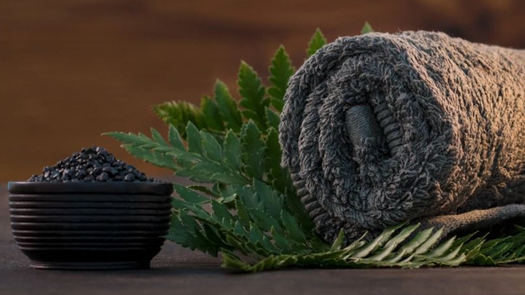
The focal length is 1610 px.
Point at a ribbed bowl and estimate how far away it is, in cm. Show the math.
Pixel: (89, 223)
Endpoints: (12, 221), (168, 223)
Size in pixels = √((168 − 12)² + (223 − 221)²) = 156 px
Real size ≈ 8.4 cm
Depth = focal length × real size / size in pixels = 1610 × 8.4 / 156 = 86.7 cm
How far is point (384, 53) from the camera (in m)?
0.913
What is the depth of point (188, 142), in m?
0.976
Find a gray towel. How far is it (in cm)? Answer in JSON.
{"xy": [443, 132], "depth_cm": 89.6}
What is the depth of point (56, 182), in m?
0.853
